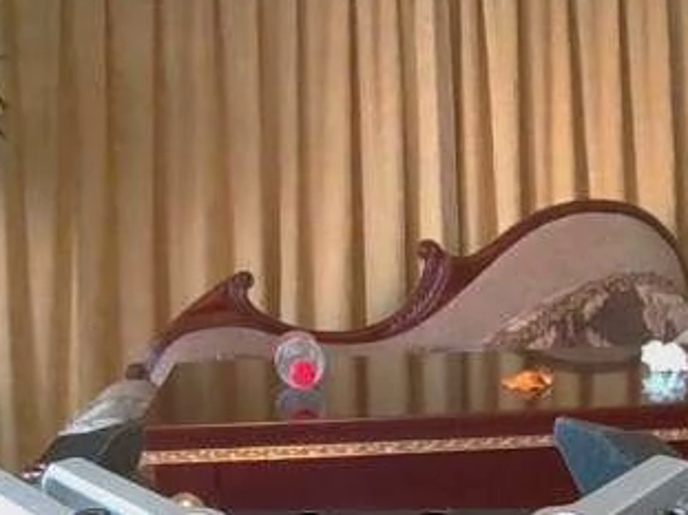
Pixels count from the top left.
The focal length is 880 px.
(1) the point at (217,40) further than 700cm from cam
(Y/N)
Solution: N.
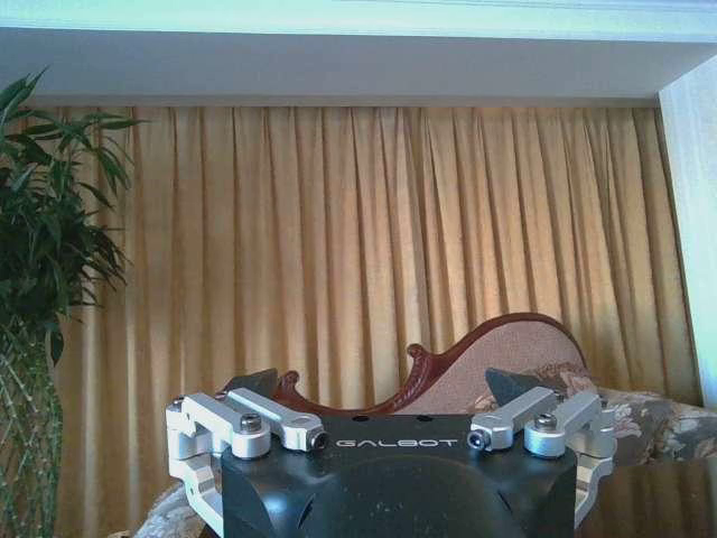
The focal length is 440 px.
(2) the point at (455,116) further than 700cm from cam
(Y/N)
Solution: N.
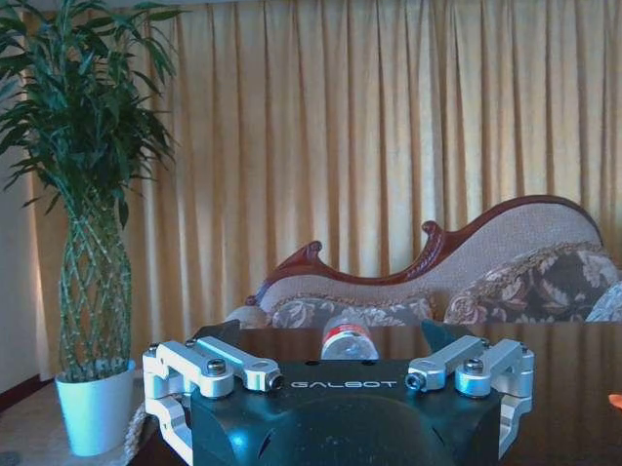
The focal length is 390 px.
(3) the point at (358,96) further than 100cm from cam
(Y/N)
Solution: Y.
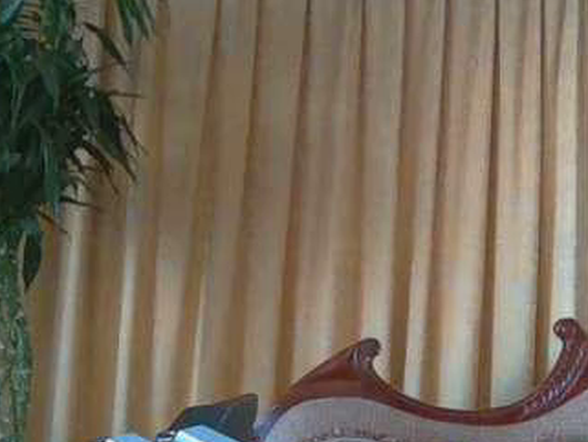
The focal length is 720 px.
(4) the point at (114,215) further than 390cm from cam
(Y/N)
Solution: N.
